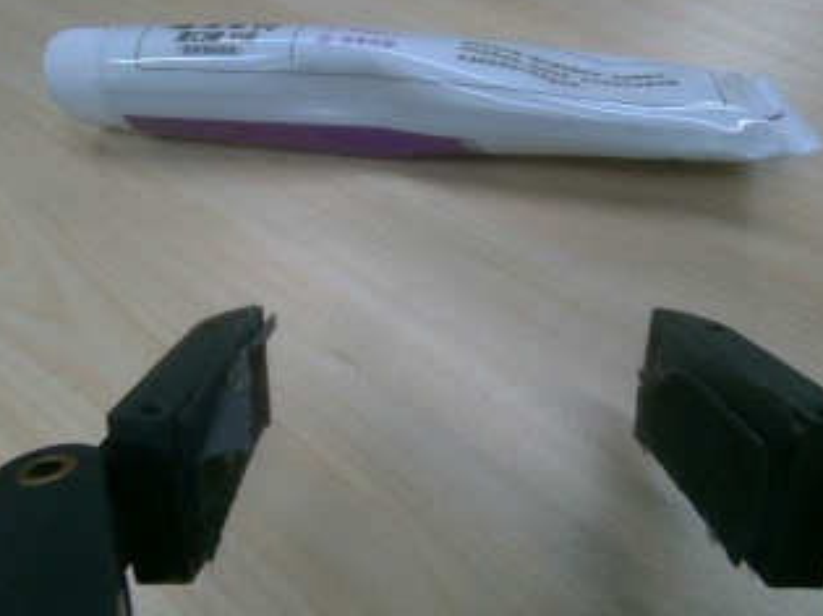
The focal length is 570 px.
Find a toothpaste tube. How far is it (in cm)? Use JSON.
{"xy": [338, 90], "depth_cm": 14.6}
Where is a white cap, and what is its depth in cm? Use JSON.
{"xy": [74, 50], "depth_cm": 15.8}
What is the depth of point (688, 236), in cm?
13.9
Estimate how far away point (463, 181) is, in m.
0.156
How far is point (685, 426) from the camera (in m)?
0.084
